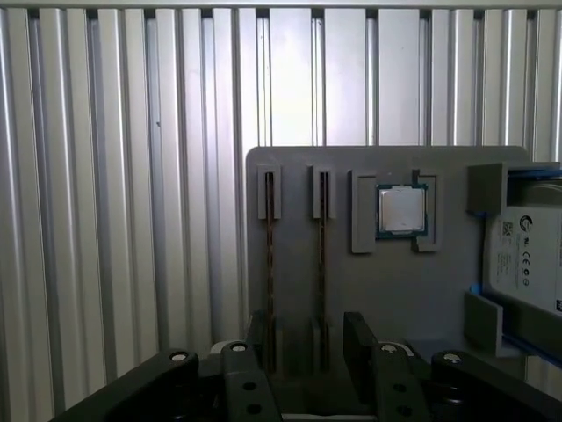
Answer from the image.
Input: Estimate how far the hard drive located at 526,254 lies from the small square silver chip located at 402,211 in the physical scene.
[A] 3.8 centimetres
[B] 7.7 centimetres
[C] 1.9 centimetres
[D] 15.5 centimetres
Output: B
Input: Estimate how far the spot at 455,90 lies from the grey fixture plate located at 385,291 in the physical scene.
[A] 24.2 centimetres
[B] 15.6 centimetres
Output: B
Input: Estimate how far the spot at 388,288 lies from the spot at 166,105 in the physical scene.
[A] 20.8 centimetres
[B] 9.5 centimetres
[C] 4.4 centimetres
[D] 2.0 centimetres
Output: A
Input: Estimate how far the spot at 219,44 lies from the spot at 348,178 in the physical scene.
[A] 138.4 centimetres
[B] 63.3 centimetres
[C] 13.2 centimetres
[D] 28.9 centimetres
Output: C
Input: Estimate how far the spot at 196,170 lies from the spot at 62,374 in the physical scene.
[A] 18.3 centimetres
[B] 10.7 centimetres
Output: A
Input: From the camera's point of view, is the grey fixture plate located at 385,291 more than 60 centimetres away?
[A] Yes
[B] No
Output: B
